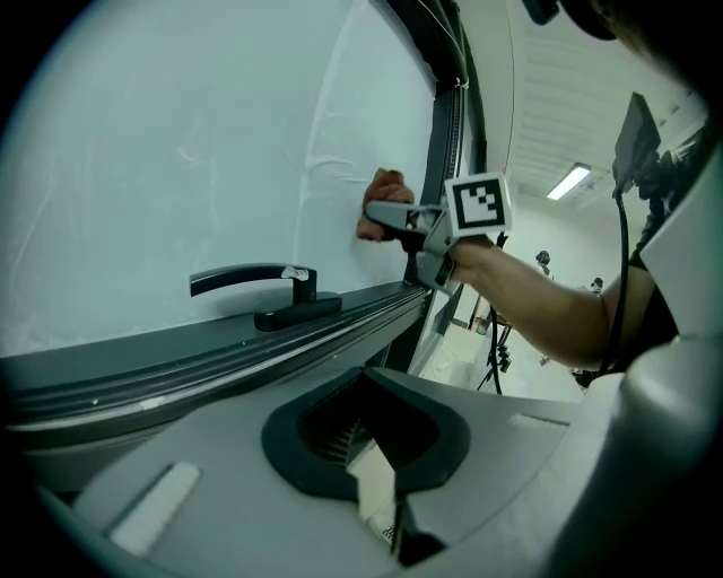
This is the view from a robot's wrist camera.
1. Looking at this photo, what's the depth of the cloth @ (388, 191)?
It's about 23.2cm away.
2. From this vantage point, how far off is the spot at pixel (472, 299)?
Somewhere near 269.3cm.
3. depth from camera for the spot at pixel (205, 298)
13.6cm from the camera.
4. Could you estimate how far the spot at pixel (338, 187) is from the camera?
Approximately 23.3cm.
5. What's the z-distance of the spot at pixel (450, 305) from the camera?
The depth is 218.4cm.
6. Roughly how far is the cloth @ (388, 191) from the spot at pixel (341, 158) in the actual scene?
Around 8.6cm, point to point.
